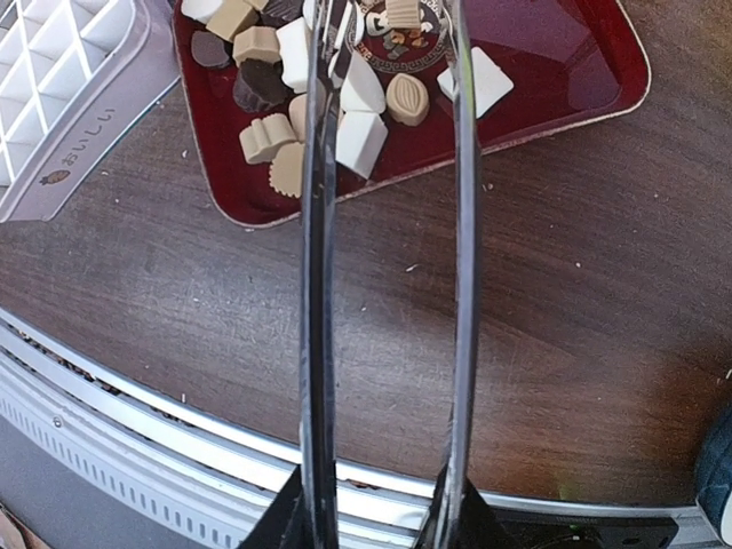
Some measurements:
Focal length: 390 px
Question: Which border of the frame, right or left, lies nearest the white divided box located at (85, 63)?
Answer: Left

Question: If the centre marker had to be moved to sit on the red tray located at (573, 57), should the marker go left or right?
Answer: Right

